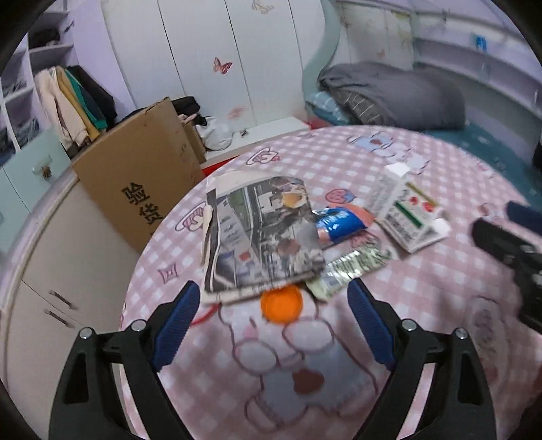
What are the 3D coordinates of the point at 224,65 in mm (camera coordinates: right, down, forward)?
(-299, -994, 977)

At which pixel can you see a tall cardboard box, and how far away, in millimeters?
(146,179), 677 millimeters

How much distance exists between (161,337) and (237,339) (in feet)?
0.272

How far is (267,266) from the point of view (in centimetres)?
14.2

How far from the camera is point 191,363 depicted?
125 millimetres

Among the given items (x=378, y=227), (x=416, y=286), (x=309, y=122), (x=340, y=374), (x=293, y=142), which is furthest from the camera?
(x=309, y=122)

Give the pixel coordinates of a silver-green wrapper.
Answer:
[352,267]

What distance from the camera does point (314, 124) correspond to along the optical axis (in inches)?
50.37

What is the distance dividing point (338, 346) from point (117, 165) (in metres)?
0.840

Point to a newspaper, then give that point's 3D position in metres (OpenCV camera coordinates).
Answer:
(261,234), at (-0.009, 0.006, 0.164)

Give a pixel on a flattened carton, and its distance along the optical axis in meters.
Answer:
(407, 213), 0.145 meters

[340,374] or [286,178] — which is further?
[286,178]

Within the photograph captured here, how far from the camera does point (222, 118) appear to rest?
1.225 m

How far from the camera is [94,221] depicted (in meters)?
0.642

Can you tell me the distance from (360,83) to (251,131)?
734 millimetres

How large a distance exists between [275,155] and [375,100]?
0.799 m

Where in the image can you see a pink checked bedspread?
[423,288]

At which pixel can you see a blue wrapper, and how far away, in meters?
(337, 222), 0.165 meters

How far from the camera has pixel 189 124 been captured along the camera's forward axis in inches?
37.02

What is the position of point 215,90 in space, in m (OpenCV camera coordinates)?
(-0.364, -0.856, 1.080)

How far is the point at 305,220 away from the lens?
0.160 meters

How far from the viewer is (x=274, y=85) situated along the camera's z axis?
1148mm

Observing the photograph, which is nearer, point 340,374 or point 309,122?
point 340,374
